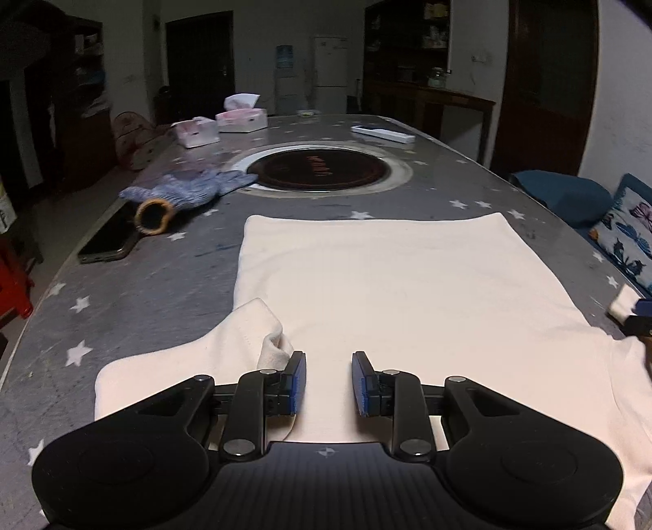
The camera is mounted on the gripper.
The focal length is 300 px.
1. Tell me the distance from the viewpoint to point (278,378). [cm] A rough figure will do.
11 cm
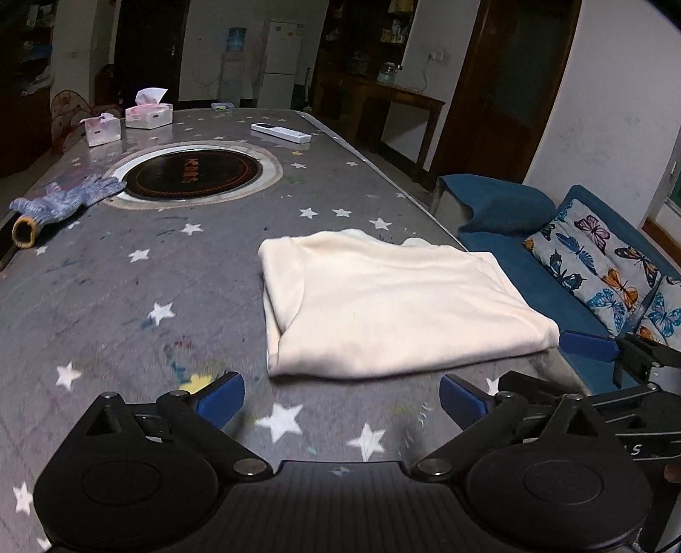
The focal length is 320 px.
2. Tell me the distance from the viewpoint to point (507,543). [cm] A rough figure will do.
4 cm
